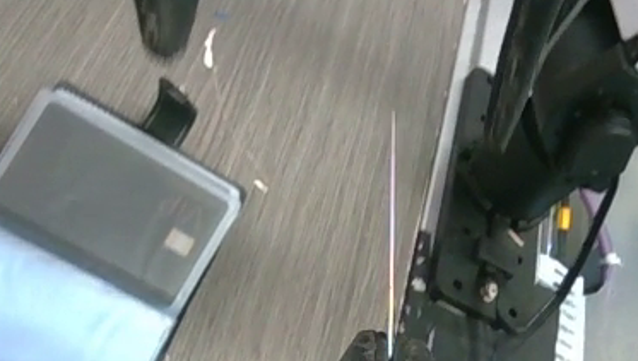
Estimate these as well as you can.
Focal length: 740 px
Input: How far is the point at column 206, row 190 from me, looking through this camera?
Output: around 33.4 centimeters
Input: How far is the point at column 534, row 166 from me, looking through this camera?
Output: around 41.7 centimeters
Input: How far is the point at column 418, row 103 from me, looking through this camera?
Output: around 49.8 centimeters
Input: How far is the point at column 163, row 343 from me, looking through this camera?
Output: around 32.3 centimeters
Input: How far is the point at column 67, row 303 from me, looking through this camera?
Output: around 31.1 centimeters
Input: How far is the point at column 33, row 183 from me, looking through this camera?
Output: around 32.0 centimeters
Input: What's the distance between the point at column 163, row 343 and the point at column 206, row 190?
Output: around 6.9 centimeters
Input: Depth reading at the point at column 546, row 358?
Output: around 42.3 centimeters
